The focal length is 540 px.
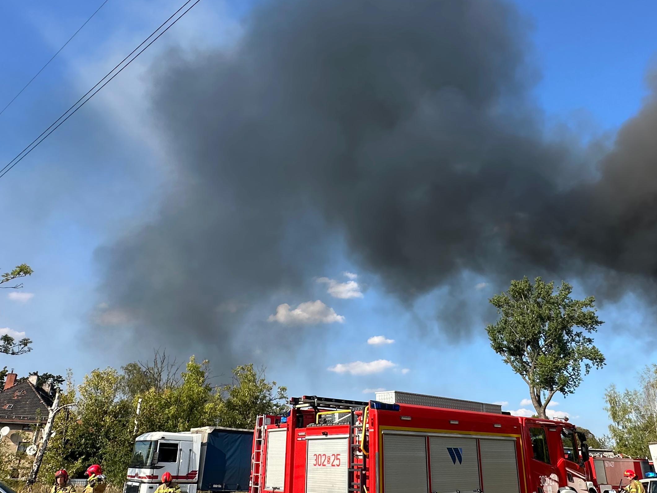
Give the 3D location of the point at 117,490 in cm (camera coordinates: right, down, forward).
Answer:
(-901, 1060, 2267)

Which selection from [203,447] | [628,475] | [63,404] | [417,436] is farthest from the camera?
[63,404]

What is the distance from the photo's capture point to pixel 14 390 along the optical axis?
45.0 metres

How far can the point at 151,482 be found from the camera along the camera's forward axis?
1911cm

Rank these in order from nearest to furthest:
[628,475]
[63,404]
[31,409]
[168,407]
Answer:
1. [628,475]
2. [63,404]
3. [168,407]
4. [31,409]

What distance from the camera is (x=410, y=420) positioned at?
8783 millimetres

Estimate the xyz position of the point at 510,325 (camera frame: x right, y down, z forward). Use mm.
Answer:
(11956, 5291, 34299)

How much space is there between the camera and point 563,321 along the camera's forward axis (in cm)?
3325

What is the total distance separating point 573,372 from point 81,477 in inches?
1159

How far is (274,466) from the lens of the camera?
10.1m

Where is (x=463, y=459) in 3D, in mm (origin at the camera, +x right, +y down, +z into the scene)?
(2475, 3903, 9395)

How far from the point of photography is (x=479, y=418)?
10.1 metres

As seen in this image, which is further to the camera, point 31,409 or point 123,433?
point 31,409

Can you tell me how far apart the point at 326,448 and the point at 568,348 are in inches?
1134

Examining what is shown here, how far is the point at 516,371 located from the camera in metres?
34.8

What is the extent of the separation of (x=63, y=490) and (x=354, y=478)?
5.67m

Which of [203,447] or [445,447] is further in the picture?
[203,447]

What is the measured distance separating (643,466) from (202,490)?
2517 cm

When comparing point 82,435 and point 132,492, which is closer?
point 132,492

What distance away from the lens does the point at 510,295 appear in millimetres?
34768

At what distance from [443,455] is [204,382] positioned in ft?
89.8

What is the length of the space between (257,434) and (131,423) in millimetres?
20420

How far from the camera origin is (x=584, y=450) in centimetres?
1233
